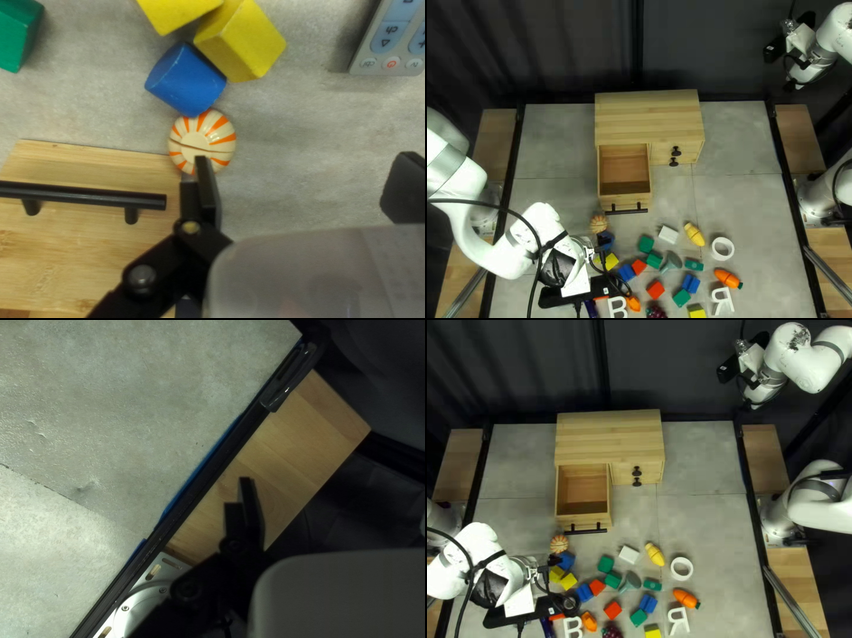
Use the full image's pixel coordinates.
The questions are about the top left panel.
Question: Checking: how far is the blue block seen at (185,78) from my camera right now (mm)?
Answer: 207 mm

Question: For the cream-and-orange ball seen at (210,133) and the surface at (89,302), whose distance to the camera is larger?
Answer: the cream-and-orange ball seen at (210,133)

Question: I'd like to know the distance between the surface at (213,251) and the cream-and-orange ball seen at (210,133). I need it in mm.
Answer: 150 mm

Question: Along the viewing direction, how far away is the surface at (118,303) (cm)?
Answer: 8.8 cm

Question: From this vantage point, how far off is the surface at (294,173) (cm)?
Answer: 33.5 cm

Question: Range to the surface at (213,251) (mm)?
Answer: 95 mm

